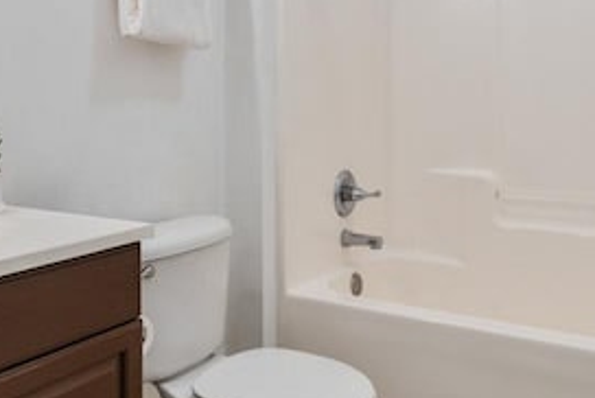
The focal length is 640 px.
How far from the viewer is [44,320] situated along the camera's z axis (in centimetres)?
101

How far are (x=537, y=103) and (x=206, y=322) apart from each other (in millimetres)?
1482

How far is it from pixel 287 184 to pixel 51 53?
85cm

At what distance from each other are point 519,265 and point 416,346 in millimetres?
750

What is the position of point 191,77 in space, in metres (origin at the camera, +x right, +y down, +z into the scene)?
(-0.33, -0.38, 1.94)

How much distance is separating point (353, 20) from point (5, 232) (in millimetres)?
1660

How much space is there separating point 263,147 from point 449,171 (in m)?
0.89

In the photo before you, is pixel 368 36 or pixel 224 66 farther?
pixel 368 36

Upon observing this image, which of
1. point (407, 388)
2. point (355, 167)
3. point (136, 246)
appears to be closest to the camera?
point (136, 246)

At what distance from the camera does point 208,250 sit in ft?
5.45

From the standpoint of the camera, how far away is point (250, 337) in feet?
7.01

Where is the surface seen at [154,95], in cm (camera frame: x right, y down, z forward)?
(-41, -30, 181)

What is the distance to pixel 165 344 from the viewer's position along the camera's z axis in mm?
1578

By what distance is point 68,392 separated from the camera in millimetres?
1059

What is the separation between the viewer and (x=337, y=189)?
237 centimetres

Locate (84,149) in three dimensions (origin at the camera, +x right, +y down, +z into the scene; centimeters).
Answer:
(-54, -13, 162)

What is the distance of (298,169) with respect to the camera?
7.01 ft

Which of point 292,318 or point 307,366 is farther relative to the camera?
point 292,318

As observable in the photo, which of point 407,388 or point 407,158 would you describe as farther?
point 407,158

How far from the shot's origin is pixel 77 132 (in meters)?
1.60

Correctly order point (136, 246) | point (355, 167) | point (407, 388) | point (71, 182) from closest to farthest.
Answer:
point (136, 246)
point (71, 182)
point (407, 388)
point (355, 167)

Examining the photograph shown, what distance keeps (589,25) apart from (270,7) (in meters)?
1.17

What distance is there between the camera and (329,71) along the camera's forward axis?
2.30m
